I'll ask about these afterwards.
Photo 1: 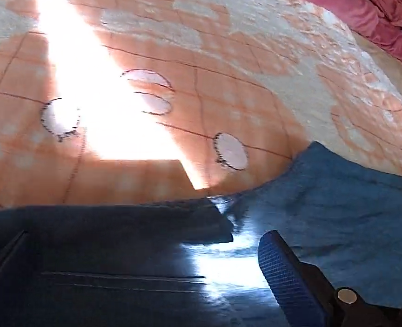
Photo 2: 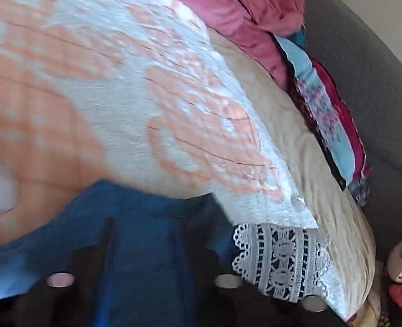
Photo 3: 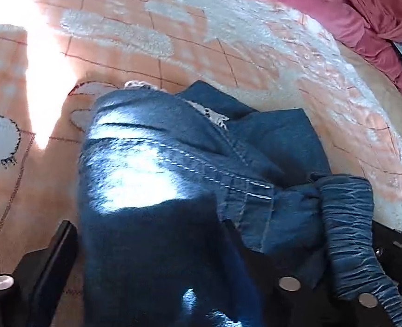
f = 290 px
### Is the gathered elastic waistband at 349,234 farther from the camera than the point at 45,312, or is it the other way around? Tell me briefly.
The gathered elastic waistband at 349,234 is the farther one.

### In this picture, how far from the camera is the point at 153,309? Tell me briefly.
It's about 8.6cm away.

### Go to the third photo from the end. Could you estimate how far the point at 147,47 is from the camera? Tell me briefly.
Somewhere near 24.0cm.

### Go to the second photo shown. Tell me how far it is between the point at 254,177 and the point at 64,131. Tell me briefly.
Estimated: 26.3cm.

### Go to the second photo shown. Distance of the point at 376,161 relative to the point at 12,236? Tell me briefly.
Straight line: 140.1cm.

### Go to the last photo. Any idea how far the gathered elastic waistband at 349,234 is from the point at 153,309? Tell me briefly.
~9.5cm

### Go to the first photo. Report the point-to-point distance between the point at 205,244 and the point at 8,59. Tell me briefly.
I get 19.4cm.

